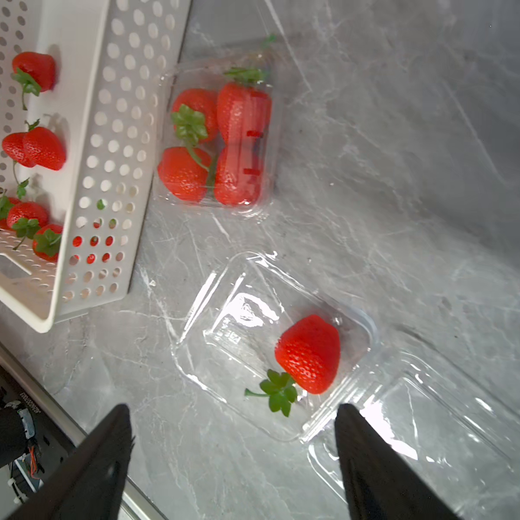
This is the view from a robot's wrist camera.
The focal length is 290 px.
How far away does the white basket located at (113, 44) sit from the point where this was shot? Roughly is fine. Approx. 8 in
What is the separation between the fingertips and the container located at (252, 300)? Roughly is fine. Approx. 6 in
pointing line of jaws within 1.3 in of the red strawberry located at (307, 352)
Answer yes or no. No
Gripper-to-white basket alignment offset, please. Roughly is fine. 3 in to the left; 5 in up
